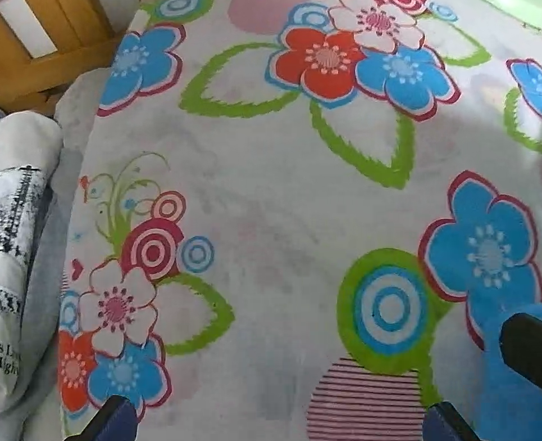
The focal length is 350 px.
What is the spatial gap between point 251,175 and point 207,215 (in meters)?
0.029

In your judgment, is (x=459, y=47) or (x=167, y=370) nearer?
(x=167, y=370)

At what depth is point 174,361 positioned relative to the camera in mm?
137

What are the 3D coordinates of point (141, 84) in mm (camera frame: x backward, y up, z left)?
(-191, 87, 78)

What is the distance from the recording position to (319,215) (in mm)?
161

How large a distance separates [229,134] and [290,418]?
0.140 meters

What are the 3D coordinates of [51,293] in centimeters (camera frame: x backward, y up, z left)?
(-27.8, -5.9, 21.1)

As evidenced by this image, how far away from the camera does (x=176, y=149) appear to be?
0.173 m

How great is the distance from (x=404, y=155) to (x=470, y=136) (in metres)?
0.054

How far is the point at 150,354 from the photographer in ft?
0.452

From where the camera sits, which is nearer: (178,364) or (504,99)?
(178,364)

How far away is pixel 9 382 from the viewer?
0.211 meters

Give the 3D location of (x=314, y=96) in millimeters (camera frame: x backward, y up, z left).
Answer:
(-187, 71, -24)

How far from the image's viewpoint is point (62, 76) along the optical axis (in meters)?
0.503

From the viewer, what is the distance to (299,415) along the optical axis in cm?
12.9

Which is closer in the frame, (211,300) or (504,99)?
(211,300)

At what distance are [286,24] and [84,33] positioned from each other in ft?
1.344

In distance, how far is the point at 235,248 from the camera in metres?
0.155

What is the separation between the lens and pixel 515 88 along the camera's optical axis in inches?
8.04

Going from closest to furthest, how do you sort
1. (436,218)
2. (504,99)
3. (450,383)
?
(450,383), (436,218), (504,99)

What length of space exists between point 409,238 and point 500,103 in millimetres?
140

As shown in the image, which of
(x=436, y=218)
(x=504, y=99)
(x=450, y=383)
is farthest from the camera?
(x=504, y=99)

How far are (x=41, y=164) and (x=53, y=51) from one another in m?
0.287
